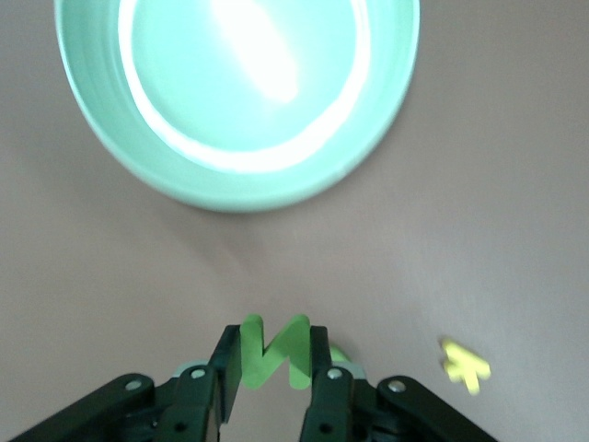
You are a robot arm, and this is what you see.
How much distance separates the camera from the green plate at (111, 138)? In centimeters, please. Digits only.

20.5

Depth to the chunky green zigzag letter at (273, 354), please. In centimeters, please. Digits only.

16.1

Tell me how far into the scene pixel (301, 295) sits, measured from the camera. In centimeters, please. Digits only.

24.3

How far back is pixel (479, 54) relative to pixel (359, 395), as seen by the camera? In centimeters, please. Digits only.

10.6

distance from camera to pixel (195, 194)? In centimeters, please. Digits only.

20.8

